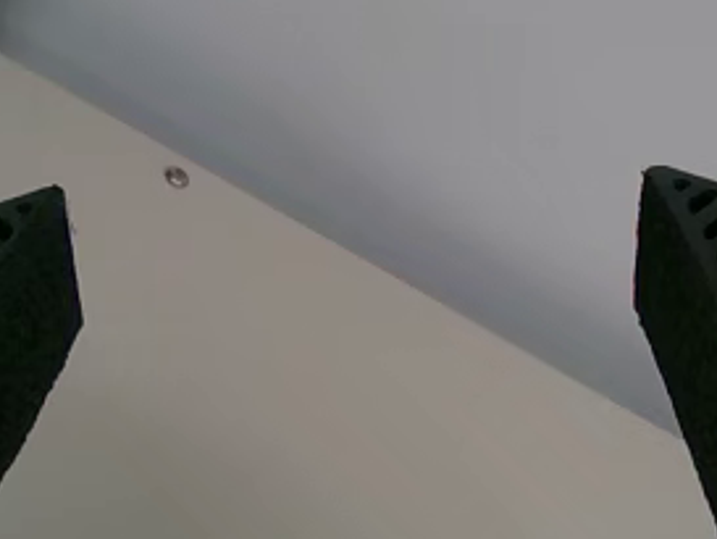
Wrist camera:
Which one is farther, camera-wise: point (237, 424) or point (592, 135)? point (592, 135)
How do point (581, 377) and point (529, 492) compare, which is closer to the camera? point (529, 492)
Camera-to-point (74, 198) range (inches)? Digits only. 19.7
